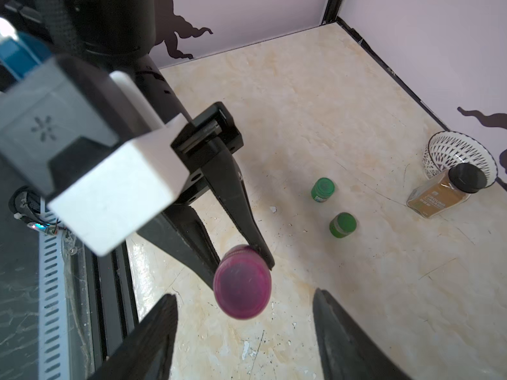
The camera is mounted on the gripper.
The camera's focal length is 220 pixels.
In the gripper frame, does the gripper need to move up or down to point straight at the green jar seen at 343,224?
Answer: down
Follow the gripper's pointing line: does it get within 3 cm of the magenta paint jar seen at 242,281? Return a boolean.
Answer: true
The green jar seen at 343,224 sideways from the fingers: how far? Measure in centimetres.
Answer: 16.0 to the right
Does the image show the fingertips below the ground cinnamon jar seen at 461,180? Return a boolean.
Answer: true
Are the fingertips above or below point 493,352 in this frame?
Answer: above
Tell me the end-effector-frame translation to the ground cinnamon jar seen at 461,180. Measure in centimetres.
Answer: 32.1 to the right, 5.6 down and 22.9 forward
